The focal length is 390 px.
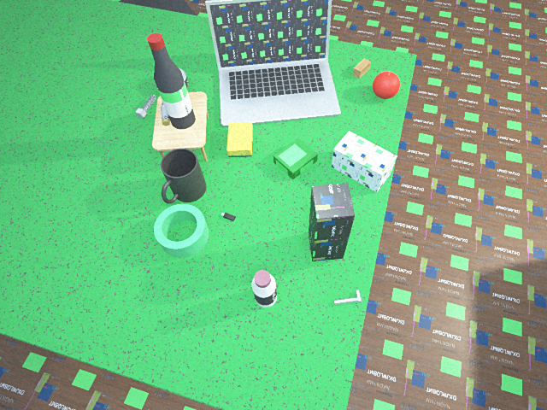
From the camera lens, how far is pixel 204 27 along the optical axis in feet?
4.199

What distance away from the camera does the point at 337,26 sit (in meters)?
2.648

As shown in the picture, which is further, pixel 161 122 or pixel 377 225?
pixel 161 122

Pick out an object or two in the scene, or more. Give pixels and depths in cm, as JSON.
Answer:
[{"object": "mug", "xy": [185, 184], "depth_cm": 88.0}, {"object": "bottle", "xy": [171, 84], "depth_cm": 84.2}, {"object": "sponge", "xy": [240, 139], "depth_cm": 99.6}, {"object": "box", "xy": [362, 161], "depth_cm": 89.3}]

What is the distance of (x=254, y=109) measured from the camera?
107.1 cm

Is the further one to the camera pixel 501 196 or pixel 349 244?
pixel 501 196

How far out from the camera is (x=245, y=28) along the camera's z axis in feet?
3.484

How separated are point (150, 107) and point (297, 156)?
1.487 ft

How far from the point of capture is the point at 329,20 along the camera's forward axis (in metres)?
1.064

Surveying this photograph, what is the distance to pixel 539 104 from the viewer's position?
222.0cm

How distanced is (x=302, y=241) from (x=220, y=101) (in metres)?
0.475

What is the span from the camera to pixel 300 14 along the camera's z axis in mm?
1042

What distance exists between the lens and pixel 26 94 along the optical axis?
3.785 feet

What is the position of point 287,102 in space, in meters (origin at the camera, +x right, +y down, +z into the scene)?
(0.039, -0.282, 1.080)

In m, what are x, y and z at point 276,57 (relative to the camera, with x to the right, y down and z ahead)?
(0.009, -0.426, 1.139)

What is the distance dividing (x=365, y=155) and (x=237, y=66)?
49.8 centimetres

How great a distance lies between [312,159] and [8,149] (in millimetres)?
790

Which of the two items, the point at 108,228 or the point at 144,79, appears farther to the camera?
the point at 144,79
